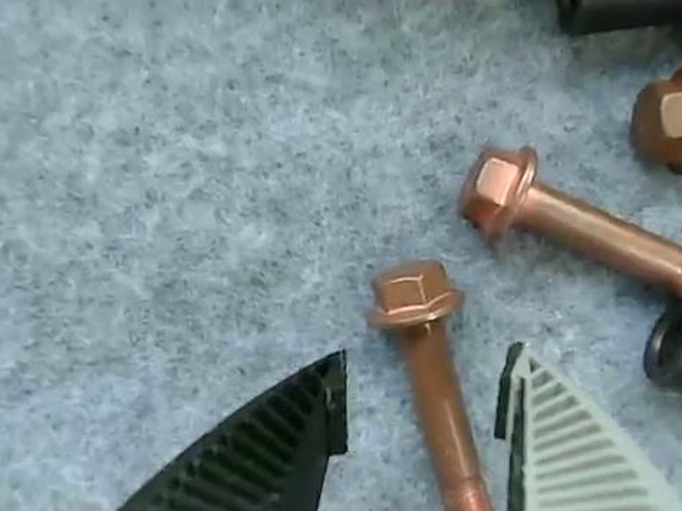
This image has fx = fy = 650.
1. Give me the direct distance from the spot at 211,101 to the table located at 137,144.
My estimate is 18 millimetres.
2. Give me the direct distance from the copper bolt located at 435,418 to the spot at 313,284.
My estimate is 37 millimetres.
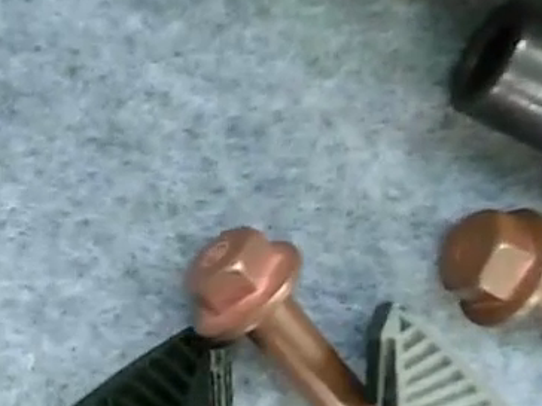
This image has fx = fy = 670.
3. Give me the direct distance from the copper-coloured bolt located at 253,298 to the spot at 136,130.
My estimate is 31 millimetres.
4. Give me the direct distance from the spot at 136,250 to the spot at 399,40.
My estimate is 52 millimetres.
